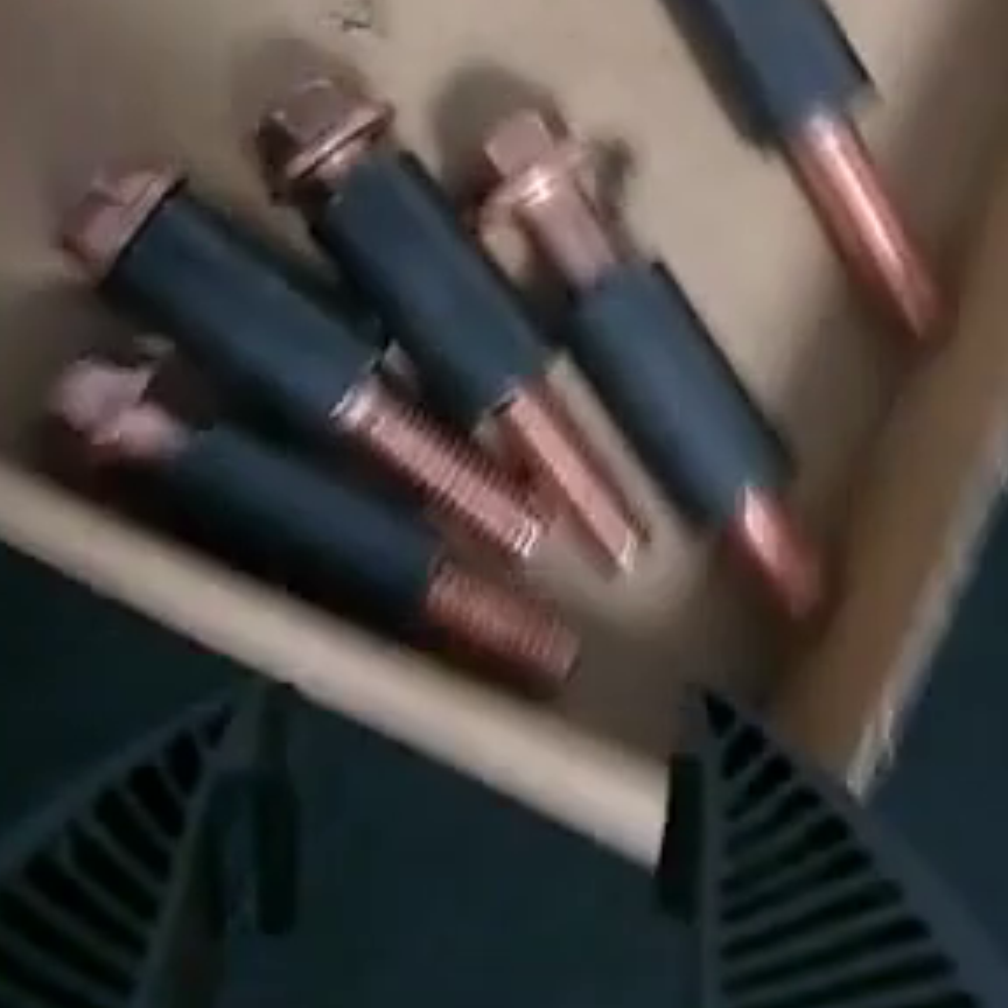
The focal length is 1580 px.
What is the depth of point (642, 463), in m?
0.22
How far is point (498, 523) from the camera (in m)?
0.22
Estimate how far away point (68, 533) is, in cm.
18.1
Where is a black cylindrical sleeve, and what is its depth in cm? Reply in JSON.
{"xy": [645, 348], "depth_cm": 21.4}
